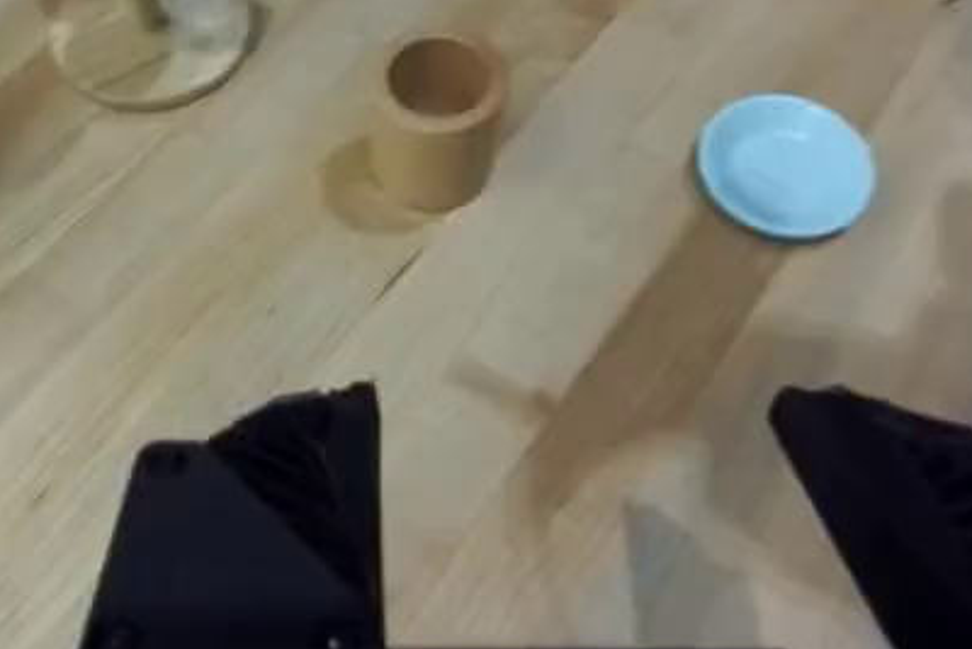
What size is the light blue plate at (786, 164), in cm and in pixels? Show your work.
True size ≈ 8.0 cm
Edge pixels: (698, 167), (873, 167)
Apparent size = 873 - 698 = 175 px
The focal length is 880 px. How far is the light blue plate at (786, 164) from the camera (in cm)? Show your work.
Depth = focal length * true size / apparent size = 880 * 8.0 / 175 = 40.2 cm
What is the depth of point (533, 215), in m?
0.41
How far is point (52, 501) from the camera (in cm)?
35.3
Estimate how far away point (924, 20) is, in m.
0.46
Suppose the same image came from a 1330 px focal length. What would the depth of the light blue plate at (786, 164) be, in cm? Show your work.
Depth = focal length * true size / apparent size = 1330 * 8.0 / 175 = 60.8 cm
